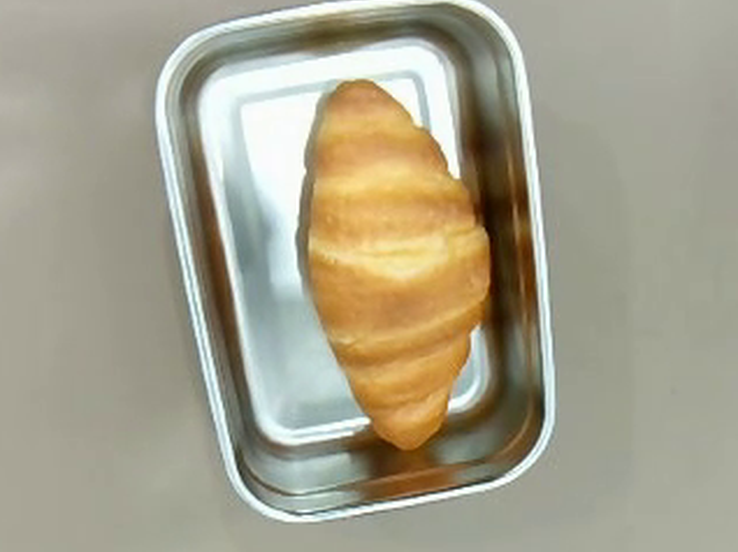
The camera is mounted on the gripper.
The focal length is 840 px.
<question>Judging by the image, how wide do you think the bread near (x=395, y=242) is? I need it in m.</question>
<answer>0.066</answer>
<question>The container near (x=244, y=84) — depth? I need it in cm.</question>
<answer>31.5</answer>
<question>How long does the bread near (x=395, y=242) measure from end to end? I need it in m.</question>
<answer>0.136</answer>
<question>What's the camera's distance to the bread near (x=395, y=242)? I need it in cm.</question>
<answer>29.3</answer>
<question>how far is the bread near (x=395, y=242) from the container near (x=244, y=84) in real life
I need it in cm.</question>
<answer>9.0</answer>
